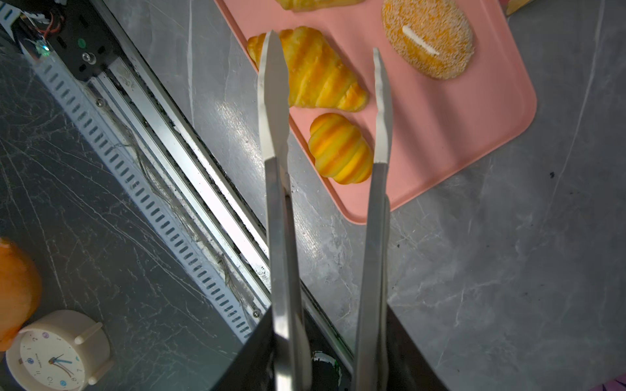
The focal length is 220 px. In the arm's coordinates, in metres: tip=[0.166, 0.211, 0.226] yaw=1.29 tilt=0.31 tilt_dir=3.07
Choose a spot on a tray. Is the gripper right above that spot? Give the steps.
Tray: at (457, 117)
Going straight down, the gripper lands at: (335, 201)
Error right in the image ≈ 0.153 m
Error up in the image ≈ 0.102 m
Image right, in the arm's axes = (cos(yaw), sin(yaw)) = (cos(1.29), sin(1.29)) = (0.277, 0.961)
Image up, in the arm's axes = (-sin(yaw), cos(yaw)) = (-0.961, 0.277)
Move = error right × image right + error up × image up = 0.153 × (0.277, 0.961) + 0.102 × (-0.961, 0.277) = (-0.056, 0.175) m
Goal = tip + move = (0.166, 0.211) + (-0.056, 0.175) = (0.110, 0.386) m
Distance to move = √((-0.056)² + 0.175²) = 0.184 m
Lined up (within 0.02 m)? 0.184 ≥ 0.02, so no
